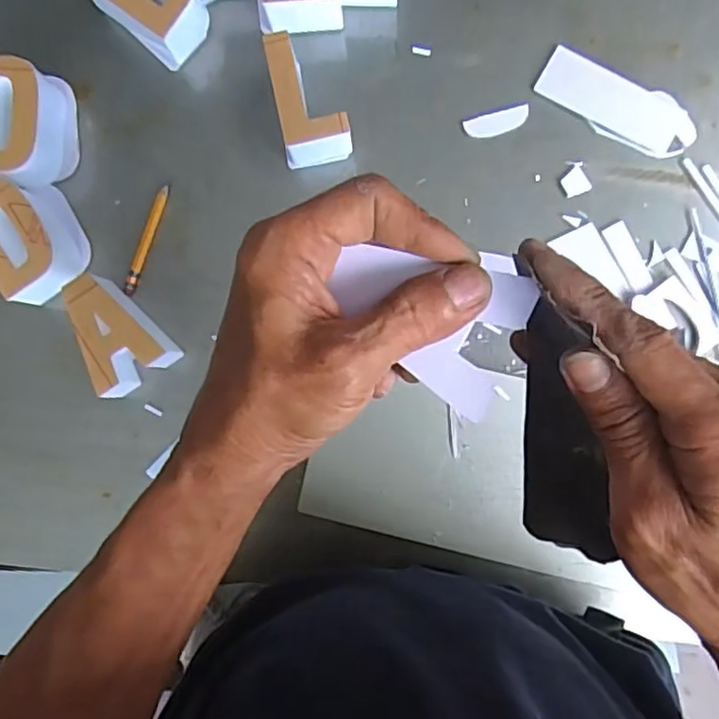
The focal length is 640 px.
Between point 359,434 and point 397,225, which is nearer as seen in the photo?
point 397,225

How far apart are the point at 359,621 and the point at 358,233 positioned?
19.8 cm

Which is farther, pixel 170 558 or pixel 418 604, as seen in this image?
pixel 418 604

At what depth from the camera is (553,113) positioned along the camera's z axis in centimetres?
48.3

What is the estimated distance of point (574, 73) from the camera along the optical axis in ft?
1.595

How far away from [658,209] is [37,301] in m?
0.481

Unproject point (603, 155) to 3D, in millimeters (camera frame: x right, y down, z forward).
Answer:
(184, -154, 480)

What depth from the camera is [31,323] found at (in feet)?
1.662

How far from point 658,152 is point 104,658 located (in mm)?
477

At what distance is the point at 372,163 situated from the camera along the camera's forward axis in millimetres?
495

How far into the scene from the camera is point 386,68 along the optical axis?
0.495 m

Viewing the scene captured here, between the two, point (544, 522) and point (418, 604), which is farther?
point (418, 604)

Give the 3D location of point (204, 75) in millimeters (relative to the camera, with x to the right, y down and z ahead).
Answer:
(-124, -228, 509)

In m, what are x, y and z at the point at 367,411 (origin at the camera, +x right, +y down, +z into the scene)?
(0.006, 0.040, 0.491)

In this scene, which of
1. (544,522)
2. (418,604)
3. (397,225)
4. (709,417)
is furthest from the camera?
(418,604)

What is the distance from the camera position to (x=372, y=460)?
0.491 meters

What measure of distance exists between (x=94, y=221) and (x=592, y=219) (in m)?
0.387

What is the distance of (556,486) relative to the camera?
28.3cm

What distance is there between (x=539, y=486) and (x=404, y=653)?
0.321ft

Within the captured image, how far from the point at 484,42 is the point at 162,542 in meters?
0.434

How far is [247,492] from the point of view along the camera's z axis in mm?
246

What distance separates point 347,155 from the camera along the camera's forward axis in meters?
0.494

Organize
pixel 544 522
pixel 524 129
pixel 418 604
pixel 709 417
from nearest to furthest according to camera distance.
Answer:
pixel 709 417, pixel 544 522, pixel 418 604, pixel 524 129
